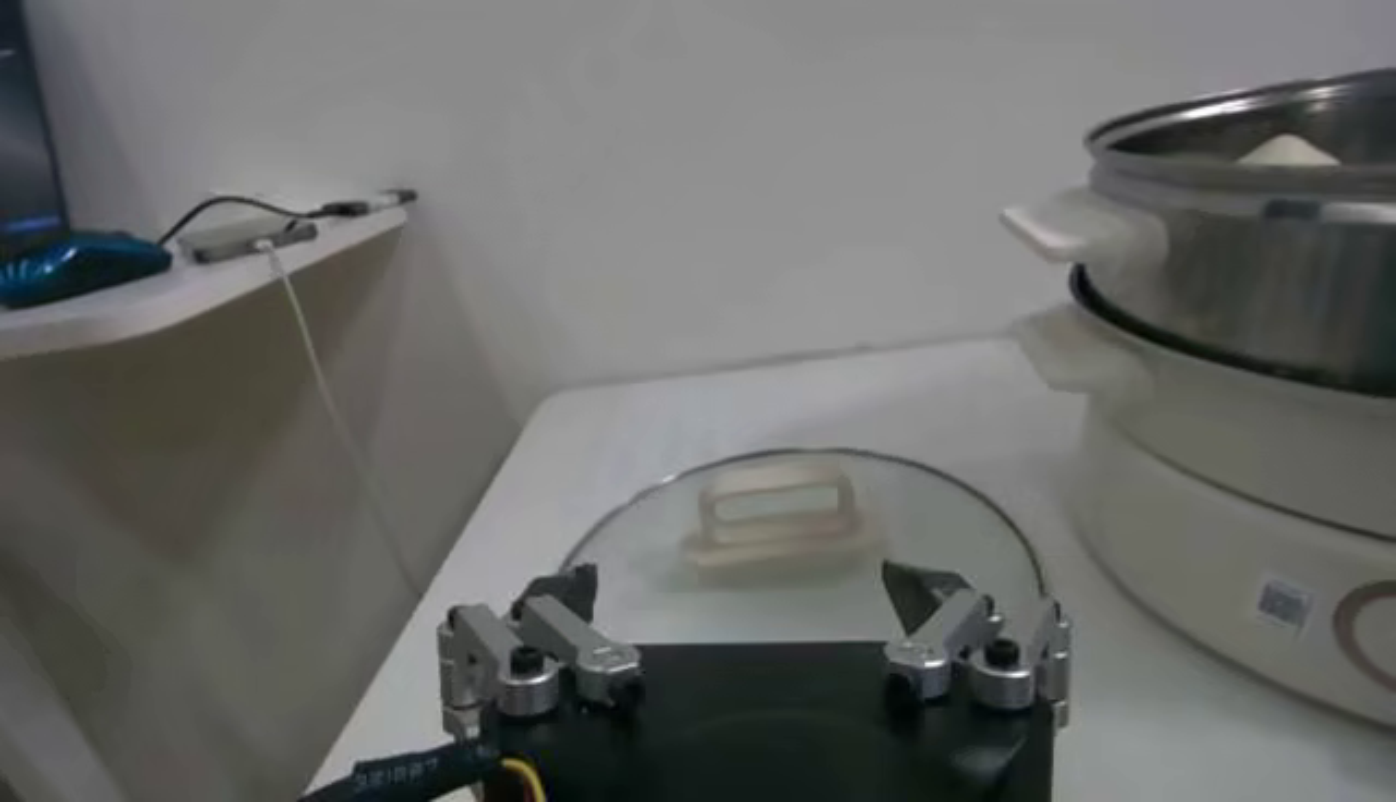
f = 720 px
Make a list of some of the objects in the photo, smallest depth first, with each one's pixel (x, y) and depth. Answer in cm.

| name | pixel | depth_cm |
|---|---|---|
| stainless steel steamer pot | [1290, 273] | 23.8 |
| white electric cooker | [1253, 515] | 28.2 |
| glass pot lid | [762, 545] | 41.3 |
| white wall shelf | [188, 290] | 42.8 |
| blue computer mouse | [73, 264] | 44.8 |
| white cable | [391, 537] | 85.9 |

